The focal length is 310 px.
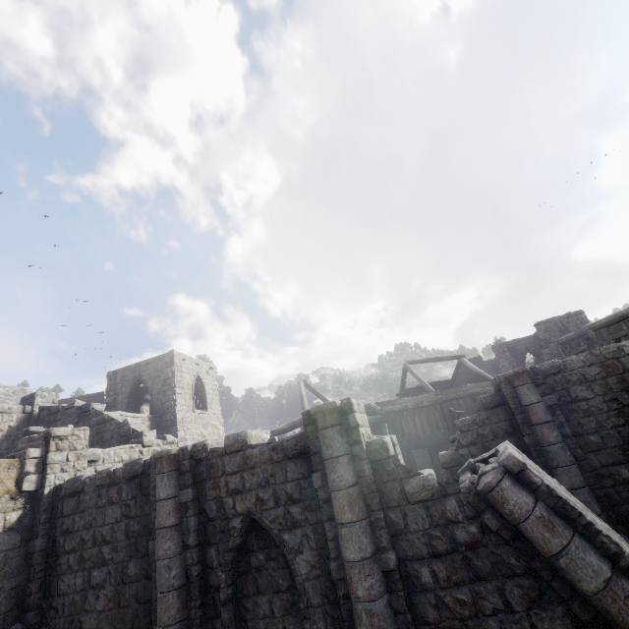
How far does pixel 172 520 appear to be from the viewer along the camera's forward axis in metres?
7.71

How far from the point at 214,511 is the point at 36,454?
655 cm

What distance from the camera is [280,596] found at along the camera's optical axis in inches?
277

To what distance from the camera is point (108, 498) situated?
9023 millimetres

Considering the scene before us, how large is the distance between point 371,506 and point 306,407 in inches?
645

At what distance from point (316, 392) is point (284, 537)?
65.5ft

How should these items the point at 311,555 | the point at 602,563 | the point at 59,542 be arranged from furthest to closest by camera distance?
the point at 59,542, the point at 311,555, the point at 602,563

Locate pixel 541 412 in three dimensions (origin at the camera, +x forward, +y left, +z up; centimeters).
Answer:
(994, -716, -309)

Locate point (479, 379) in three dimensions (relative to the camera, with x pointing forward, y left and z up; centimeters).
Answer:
(2461, -1288, -511)

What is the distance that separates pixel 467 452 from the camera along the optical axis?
10664 millimetres

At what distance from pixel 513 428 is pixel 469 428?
1345mm

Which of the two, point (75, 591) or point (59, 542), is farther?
point (59, 542)

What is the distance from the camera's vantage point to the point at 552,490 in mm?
5637

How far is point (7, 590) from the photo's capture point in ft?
27.5

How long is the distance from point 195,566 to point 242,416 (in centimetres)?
5850

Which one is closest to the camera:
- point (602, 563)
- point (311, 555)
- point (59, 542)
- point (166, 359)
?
point (602, 563)

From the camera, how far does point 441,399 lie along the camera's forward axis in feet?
70.9

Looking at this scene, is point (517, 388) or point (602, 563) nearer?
point (602, 563)

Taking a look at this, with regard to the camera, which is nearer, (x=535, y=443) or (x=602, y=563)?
(x=602, y=563)

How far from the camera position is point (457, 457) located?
35.1 feet

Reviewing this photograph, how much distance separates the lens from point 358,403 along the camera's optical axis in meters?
7.91

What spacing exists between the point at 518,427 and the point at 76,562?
13.8m

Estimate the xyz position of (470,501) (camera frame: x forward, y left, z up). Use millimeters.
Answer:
(6168, -3055, -3672)
